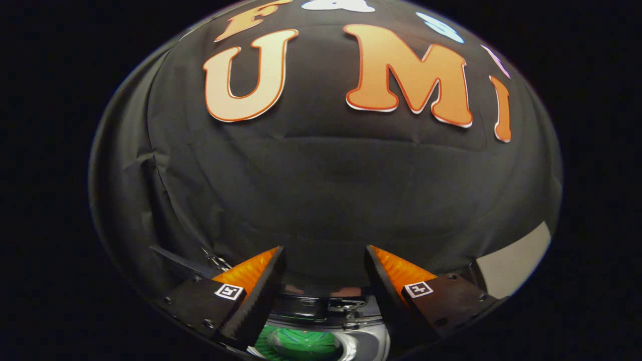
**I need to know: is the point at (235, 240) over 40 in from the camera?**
No.

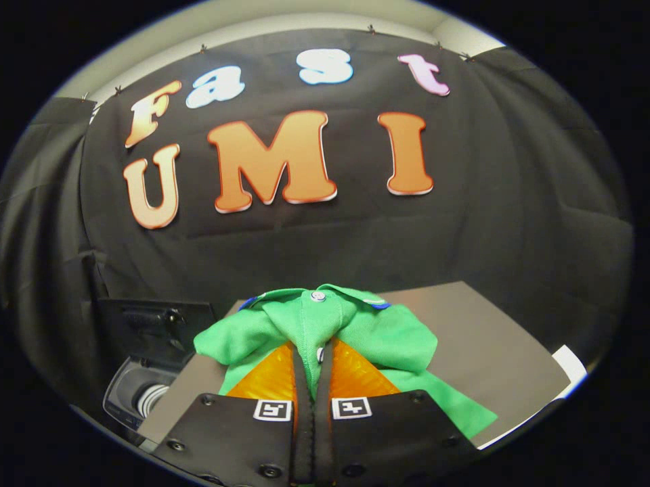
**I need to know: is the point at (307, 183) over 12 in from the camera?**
Yes.

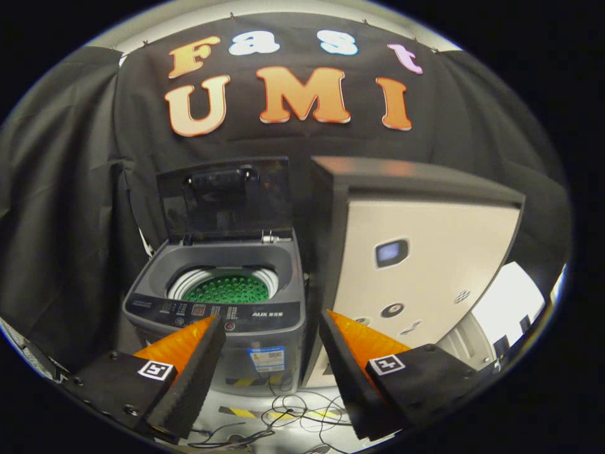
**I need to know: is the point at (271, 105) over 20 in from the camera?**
Yes.

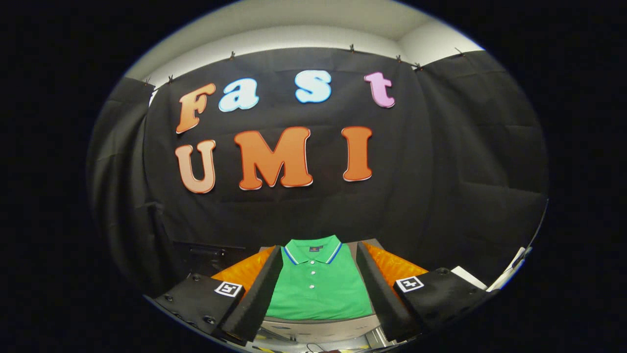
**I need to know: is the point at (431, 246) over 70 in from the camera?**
No.

